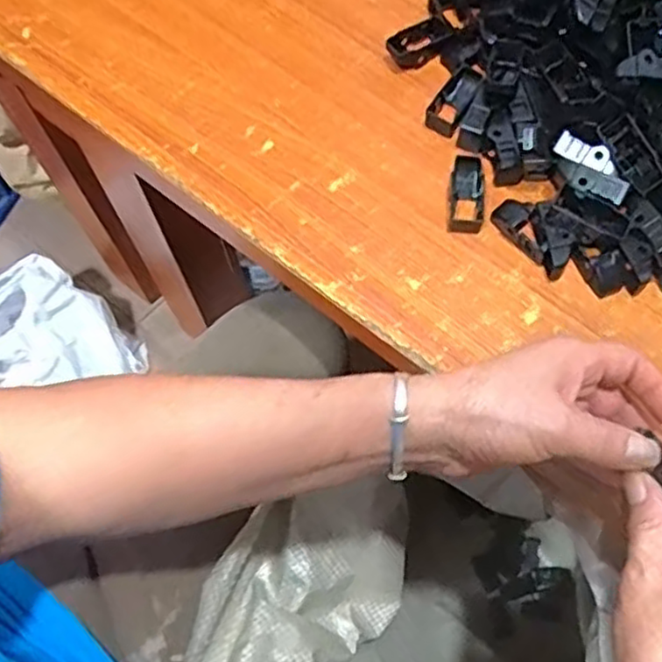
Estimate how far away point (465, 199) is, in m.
0.456
